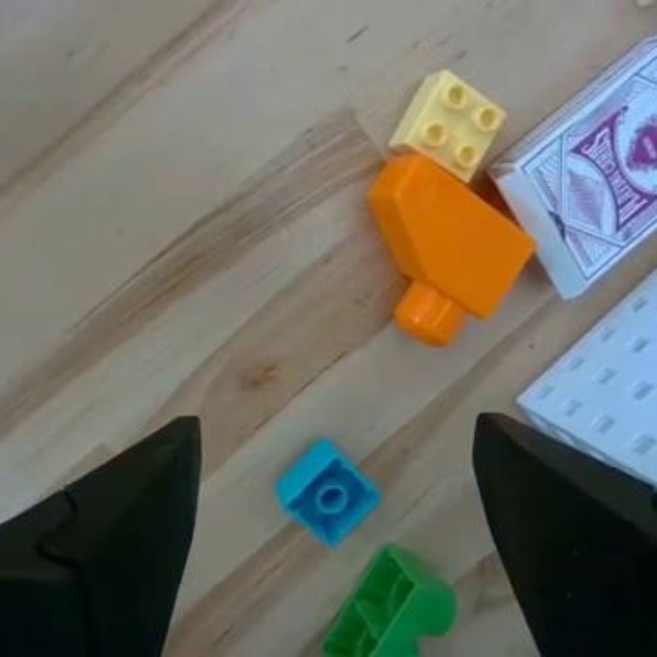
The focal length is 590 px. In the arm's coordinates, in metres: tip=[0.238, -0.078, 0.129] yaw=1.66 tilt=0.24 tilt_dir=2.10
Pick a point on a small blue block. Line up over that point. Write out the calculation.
Small blue block: pixel (327, 493)
Going straight down, the gripper lands at: (241, 298)
Gap right in the picture ≈ 0.032 m
Gap up in the picture ≈ -0.083 m
Picture right, in the arm's axes = (cos(yaw), sin(yaw)) = (cos(1.66), sin(1.66)) = (-0.089, 0.996)
Picture up, in the arm's axes = (-sin(yaw), cos(yaw)) = (-0.996, -0.089)
Move = gap right * picture right + gap up * picture up = 0.032 * (-0.089, 0.996) + (-0.083) * (-0.996, -0.089) = (0.080, 0.039) m
Goal = tip + move = (0.238, -0.078) + (0.080, 0.039) = (0.318, -0.039) m
Distance to move = sqrt(0.080^2 + 0.039^2) = 0.089 m
Lined up to begin with (within 0.02 m)? 0.089 >= 0.02, so no
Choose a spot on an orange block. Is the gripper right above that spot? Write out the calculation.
Orange block: pixel (449, 247)
Going straight down, the gripper lands at: (241, 298)
Gap right in the picture ≈ 0.076 m
Gap up in the picture ≈ 0.021 m
Picture right, in the arm's axes = (cos(yaw), sin(yaw)) = (cos(1.66), sin(1.66)) = (-0.089, 0.996)
Picture up, in the arm's axes = (-sin(yaw), cos(yaw)) = (-0.996, -0.089)
Move = gap right * picture right + gap up * picture up = 0.076 * (-0.089, 0.996) + 0.021 * (-0.996, -0.089) = (-0.028, 0.074) m
Goal = tip + move = (0.238, -0.078) + (-0.028, 0.074) = (0.210, -0.004) m
Distance to move = sqrt((-0.028)^2 + 0.074^2) = 0.079 m
Lined up (within 0.02 m)? 0.079 >= 0.02, so no
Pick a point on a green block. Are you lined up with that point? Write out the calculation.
Green block: pixel (391, 599)
Going straight down, the gripper lands at: (241, 298)
Gap right in the picture ≈ 0.061 m
Gap up in the picture ≈ -0.138 m
Picture right, in the arm's axes = (cos(yaw), sin(yaw)) = (cos(1.66), sin(1.66)) = (-0.089, 0.996)
Picture up, in the arm's axes = (-sin(yaw), cos(yaw)) = (-0.996, -0.089)
Move = gap right * picture right + gap up * picture up = 0.061 * (-0.089, 0.996) + (-0.138) * (-0.996, -0.089) = (0.132, 0.073) m
Goal = tip + move = (0.238, -0.078) + (0.132, 0.073) = (0.370, -0.005) m
Distance to move = sqrt(0.132^2 + 0.073^2) = 0.151 m
Lined up (within 0.02 m)? 0.151 >= 0.02, so no
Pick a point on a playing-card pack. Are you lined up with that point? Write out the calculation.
Playing-card pack: pixel (614, 156)
Going straight down, the gripper lands at: (241, 298)
Gap right in the picture ≈ 0.156 m
Gap up in the picture ≈ 0.056 m
Picture right, in the arm's axes = (cos(yaw), sin(yaw)) = (cos(1.66), sin(1.66)) = (-0.089, 0.996)
Picture up, in the arm's axes = (-sin(yaw), cos(yaw)) = (-0.996, -0.089)
Move = gap right * picture right + gap up * picture up = 0.156 * (-0.089, 0.996) + 0.056 * (-0.996, -0.089) = (-0.070, 0.150) m
Goal = tip + move = (0.238, -0.078) + (-0.070, 0.150) = (0.168, 0.072) m
Distance to move = sqrt((-0.070)^2 + 0.150^2) = 0.166 m
Lined up (within 0.02 m)? 0.166 >= 0.02, so no
